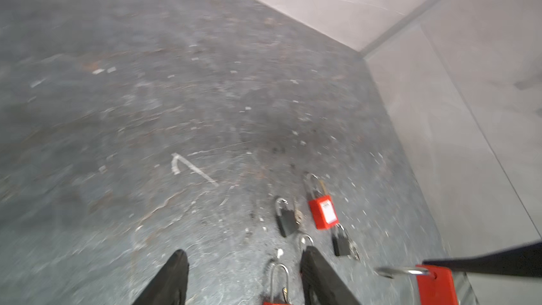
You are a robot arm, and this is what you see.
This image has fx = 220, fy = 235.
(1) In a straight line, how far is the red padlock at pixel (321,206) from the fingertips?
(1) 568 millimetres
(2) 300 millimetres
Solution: 2
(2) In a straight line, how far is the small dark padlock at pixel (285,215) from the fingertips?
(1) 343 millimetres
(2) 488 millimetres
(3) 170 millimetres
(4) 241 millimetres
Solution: 4
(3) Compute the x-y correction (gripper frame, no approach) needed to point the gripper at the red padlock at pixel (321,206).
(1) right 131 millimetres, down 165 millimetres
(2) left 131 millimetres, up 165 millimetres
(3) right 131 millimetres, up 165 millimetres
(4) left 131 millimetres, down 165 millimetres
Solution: 1
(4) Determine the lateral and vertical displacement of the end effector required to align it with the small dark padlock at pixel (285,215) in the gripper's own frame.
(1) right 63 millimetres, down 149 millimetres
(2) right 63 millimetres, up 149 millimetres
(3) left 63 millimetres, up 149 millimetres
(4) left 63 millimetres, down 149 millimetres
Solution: 1
